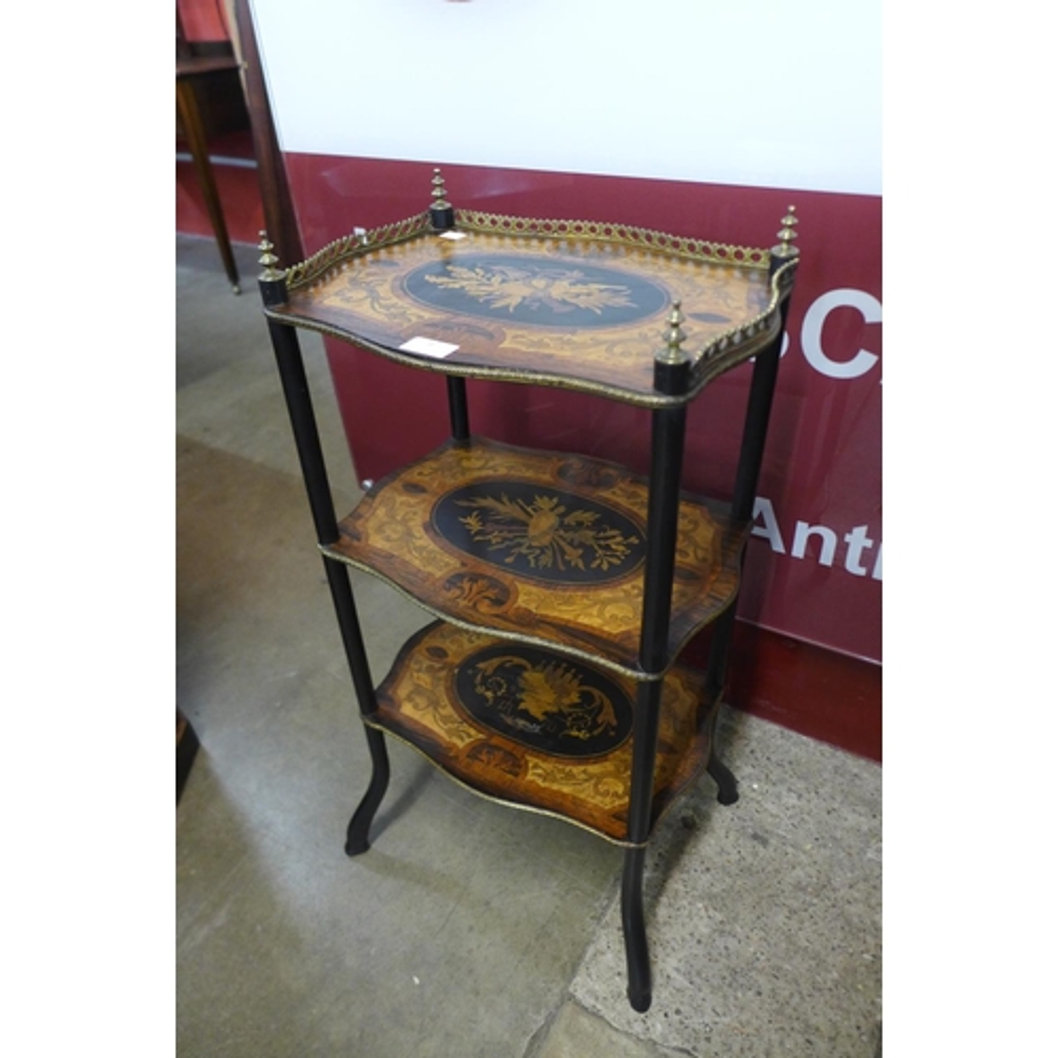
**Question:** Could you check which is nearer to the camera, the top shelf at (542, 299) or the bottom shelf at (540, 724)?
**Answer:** It's the top shelf.

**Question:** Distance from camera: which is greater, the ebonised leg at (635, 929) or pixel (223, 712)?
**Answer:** Pixel (223, 712), it's more distant.

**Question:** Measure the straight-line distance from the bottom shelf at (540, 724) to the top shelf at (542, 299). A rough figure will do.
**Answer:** Approximately 46 cm.

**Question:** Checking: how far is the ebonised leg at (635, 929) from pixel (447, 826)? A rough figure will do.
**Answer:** Just about 29 cm.

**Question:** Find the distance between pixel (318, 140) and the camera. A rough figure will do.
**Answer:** Estimated at 125 cm.

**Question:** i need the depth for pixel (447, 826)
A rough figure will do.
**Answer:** 120 cm from the camera.

